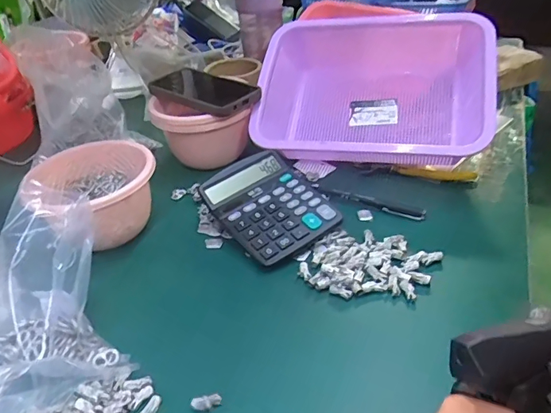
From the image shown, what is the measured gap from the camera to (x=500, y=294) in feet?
1.506

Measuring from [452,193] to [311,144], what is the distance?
7.48 inches

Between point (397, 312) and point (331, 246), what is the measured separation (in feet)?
0.354

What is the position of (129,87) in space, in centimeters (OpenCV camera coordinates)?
(-29.9, -24.4, 95.1)

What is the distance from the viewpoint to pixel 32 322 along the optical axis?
0.441 meters

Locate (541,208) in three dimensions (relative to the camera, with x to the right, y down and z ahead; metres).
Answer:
(1.050, 0.008, 1.849)

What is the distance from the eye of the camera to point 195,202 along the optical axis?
0.618 meters

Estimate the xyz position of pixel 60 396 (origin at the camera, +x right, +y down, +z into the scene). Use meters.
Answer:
(-0.179, 0.159, 0.387)

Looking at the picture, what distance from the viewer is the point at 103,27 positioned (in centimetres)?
86.6

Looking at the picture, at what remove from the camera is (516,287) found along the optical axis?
1.524 feet

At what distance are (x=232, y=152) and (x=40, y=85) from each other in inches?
10.25

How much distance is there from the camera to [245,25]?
2.747 ft

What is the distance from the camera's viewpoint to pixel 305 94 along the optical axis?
27.48 inches

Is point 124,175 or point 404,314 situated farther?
point 124,175

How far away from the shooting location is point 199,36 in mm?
1032

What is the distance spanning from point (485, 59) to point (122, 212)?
586mm

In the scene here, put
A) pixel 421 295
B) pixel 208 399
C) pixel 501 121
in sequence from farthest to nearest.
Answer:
pixel 501 121, pixel 421 295, pixel 208 399

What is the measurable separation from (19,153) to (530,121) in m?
1.175

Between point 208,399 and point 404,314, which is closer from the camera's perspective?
point 208,399

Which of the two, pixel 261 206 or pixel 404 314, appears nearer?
pixel 404 314

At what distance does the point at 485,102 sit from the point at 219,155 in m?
0.455

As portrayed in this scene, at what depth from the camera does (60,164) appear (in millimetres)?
596

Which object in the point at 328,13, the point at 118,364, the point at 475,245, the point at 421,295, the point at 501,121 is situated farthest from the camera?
the point at 328,13
